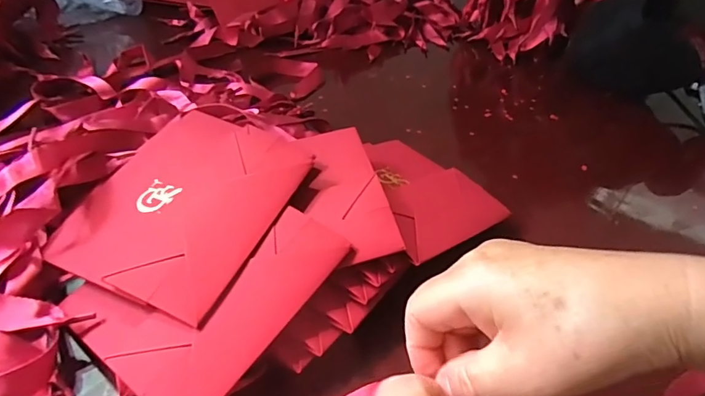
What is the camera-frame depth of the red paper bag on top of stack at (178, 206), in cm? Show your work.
Edges: (237, 125), (117, 293)
Real size across the view ≈ 14.6 cm
Apparent size = √((237 - 117)² + (293 - 125)²) = 206 px
Focal length ≈ 470 px
Distance from the camera = focal length · real size / apparent size = 470 · 14.6 / 206 = 33.3 cm
